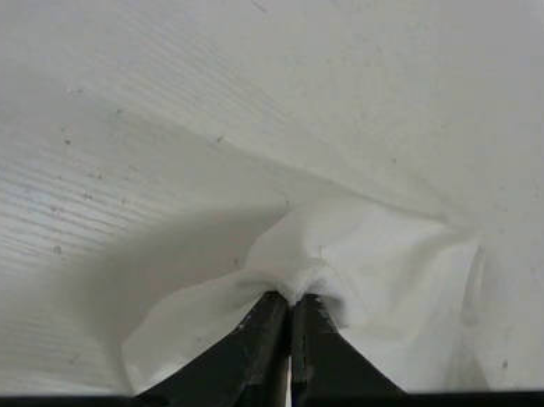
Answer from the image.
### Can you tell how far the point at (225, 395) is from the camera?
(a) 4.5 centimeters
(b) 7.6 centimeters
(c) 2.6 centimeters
b

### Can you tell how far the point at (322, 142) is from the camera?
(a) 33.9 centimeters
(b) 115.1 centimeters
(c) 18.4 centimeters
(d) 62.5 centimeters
a

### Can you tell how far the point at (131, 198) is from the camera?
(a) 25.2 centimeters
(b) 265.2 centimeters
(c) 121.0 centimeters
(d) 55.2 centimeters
a

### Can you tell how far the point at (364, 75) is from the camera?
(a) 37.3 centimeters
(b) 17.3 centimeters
a

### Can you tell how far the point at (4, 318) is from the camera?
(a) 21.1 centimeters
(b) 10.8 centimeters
a

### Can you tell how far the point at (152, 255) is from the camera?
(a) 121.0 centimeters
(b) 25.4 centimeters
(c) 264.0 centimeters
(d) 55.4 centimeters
b

